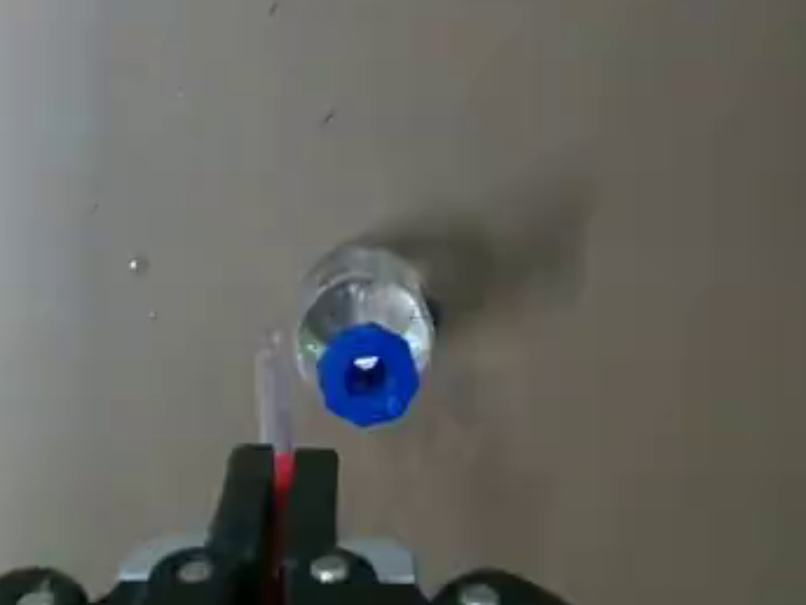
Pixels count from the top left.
**Question:** How far ahead of your fingertips is the small bottle, counting only the way the gripper faces (millimetres)?
**Answer:** 161mm

**Question:** right of the claw: the small bottle? (Y/N)
**Answer:** Y

